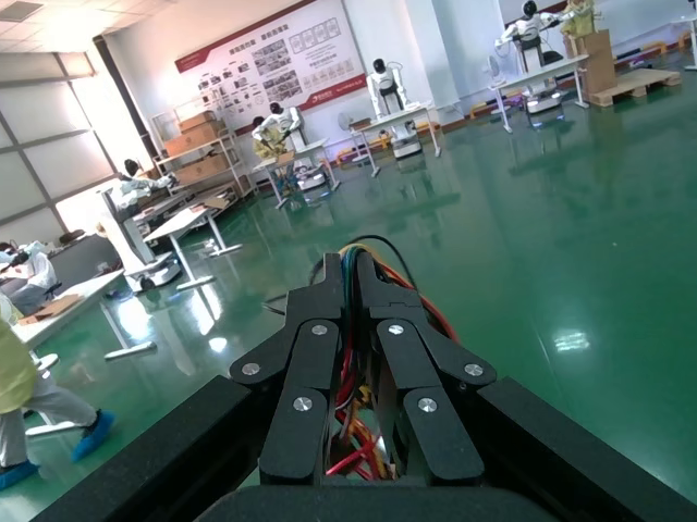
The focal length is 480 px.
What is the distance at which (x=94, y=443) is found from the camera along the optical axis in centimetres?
282.3

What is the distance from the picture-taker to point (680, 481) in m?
1.54

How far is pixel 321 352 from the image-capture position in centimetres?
11.2

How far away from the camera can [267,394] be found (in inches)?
4.07

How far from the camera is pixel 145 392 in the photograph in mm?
3275

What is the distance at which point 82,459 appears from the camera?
9.067 feet

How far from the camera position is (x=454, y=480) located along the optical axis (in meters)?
0.08

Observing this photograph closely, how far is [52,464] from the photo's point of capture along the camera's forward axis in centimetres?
279.7
